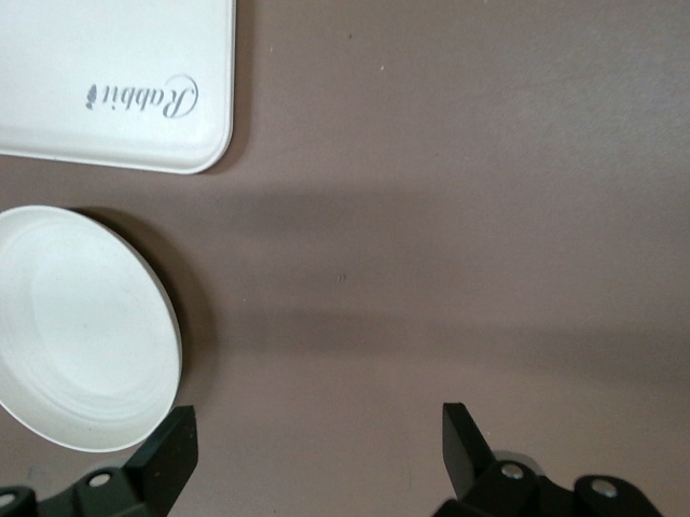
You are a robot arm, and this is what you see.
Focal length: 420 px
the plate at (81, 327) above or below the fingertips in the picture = Above
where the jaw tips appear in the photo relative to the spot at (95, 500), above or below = Above
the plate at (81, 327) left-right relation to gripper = Left
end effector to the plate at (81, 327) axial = 170mm
